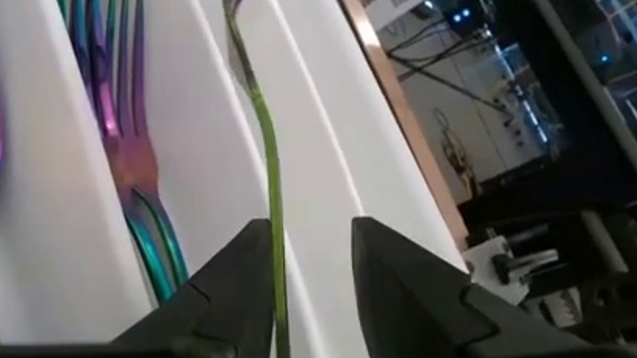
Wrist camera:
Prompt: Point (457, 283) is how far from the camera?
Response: Somewhere near 7.7 cm.

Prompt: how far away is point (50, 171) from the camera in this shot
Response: Depth: 10.7 cm.

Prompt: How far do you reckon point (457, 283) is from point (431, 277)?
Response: It's about 0.4 cm.

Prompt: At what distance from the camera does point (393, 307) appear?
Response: The camera is 8.2 cm from point (393, 307).

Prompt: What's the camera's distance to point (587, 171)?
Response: I'd estimate 75.4 cm.

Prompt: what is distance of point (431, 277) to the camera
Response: Approximately 7.9 cm.

